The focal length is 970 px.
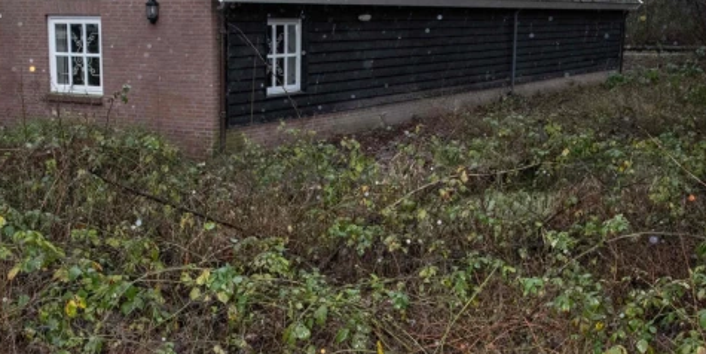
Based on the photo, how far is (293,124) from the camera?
15.1 metres

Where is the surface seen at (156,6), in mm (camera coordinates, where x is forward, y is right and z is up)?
(13807, -2808, 2431)

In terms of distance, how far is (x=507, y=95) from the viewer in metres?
21.7

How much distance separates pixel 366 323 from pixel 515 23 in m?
16.8

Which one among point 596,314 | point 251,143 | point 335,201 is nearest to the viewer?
point 596,314

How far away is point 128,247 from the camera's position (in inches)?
259

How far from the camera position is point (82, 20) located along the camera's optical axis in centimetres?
1478

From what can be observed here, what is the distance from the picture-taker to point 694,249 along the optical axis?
7.48m

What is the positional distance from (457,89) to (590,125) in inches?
203

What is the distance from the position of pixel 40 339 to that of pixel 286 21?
9595 millimetres

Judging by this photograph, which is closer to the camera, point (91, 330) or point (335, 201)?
point (91, 330)

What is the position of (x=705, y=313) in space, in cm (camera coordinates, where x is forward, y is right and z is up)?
(489, 173, -67)

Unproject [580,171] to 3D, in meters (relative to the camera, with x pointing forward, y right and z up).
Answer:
(10.12, 2.31, 0.05)

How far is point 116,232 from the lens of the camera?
7379 mm

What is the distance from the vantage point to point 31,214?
7138 millimetres

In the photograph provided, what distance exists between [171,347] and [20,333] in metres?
1.02

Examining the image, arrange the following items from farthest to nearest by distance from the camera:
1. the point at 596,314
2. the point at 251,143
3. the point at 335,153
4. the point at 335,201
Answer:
the point at 251,143, the point at 335,153, the point at 335,201, the point at 596,314

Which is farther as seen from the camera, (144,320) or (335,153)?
(335,153)

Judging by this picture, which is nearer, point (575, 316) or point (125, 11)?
point (575, 316)

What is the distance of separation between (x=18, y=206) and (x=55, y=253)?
244 centimetres

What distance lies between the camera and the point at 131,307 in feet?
19.2

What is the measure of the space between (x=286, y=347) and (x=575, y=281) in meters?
2.04

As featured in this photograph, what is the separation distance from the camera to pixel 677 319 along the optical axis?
6272mm
